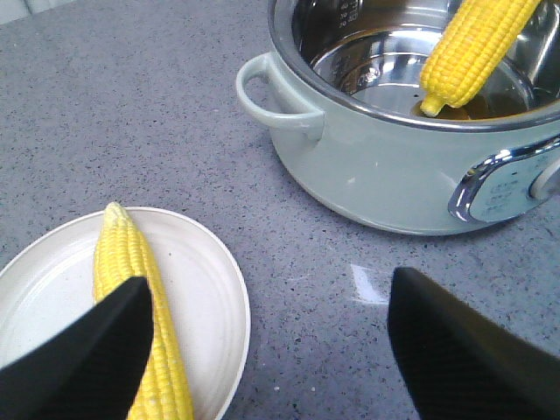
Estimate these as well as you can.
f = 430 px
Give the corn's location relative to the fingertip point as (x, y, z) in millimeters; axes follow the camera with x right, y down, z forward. 159, -153, 204
